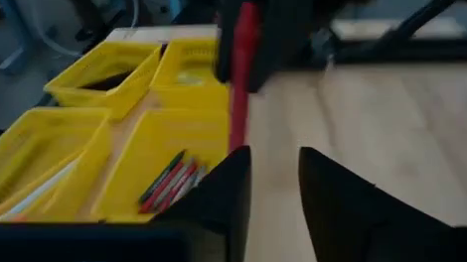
up or down in the picture so the gripper points at the crayon bin at pixel x=155, y=171
Return JSON. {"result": "down"}
sideways move needed to align with the crayon bin at pixel x=155, y=171? Give it in metres. No need to be exact. Return JSON. Use signs: + is left. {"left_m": 0.13}
How much reach is still needed along the approach axis to get level with the crayon bin at pixel x=155, y=171? Give it in metres. No need to be exact. Return JSON. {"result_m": 0.24}
